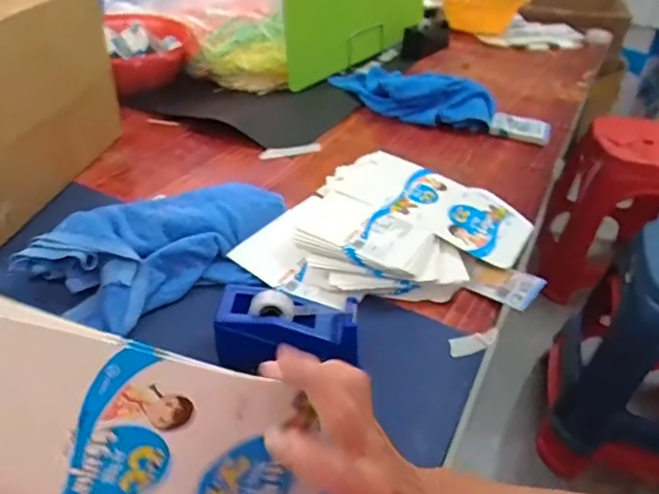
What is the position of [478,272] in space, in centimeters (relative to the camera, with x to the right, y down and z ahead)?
(19.4, 3.3, 69.3)

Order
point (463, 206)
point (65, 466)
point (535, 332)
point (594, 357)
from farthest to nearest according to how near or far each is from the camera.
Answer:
point (535, 332) → point (594, 357) → point (463, 206) → point (65, 466)

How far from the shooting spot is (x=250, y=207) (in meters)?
0.725

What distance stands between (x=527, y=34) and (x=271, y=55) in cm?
117.9

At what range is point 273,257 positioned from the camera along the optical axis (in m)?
0.694

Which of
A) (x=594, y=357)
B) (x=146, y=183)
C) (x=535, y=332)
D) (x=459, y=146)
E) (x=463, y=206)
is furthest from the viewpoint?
(x=535, y=332)

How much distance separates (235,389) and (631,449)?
3.377 feet

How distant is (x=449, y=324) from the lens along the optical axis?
0.643 m

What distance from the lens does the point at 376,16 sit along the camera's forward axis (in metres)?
1.594

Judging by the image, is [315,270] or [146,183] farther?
[146,183]

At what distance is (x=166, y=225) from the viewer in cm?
69.3

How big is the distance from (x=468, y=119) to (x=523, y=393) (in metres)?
0.666

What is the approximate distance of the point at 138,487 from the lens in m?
0.298

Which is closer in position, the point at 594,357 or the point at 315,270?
the point at 315,270

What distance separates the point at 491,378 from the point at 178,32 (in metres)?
1.324

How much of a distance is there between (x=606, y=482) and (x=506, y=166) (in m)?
0.692

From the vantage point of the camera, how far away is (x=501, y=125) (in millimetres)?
1078

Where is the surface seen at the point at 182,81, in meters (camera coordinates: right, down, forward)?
(-0.334, -0.377, 1.207)

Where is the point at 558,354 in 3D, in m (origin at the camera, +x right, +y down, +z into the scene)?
(0.526, 0.247, 1.218)

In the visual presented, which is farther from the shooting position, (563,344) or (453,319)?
(563,344)

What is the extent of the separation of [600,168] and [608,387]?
705mm

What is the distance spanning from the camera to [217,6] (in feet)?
4.025

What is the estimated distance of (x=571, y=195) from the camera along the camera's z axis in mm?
1876
